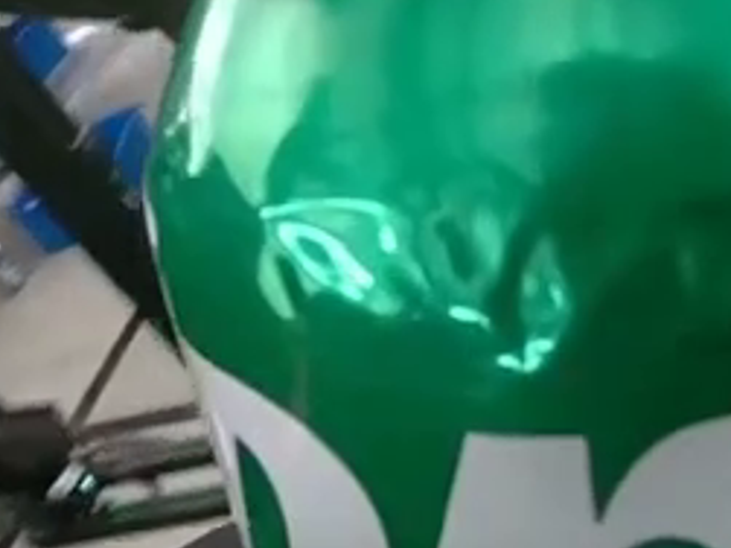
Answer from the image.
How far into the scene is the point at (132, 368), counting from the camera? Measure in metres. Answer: 2.88
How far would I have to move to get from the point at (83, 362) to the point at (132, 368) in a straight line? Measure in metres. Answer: 0.25
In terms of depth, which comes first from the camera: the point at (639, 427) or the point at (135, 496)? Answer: point at (639, 427)
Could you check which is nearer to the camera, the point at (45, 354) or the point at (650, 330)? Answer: point at (650, 330)
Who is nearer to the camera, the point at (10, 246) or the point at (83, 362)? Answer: point at (83, 362)
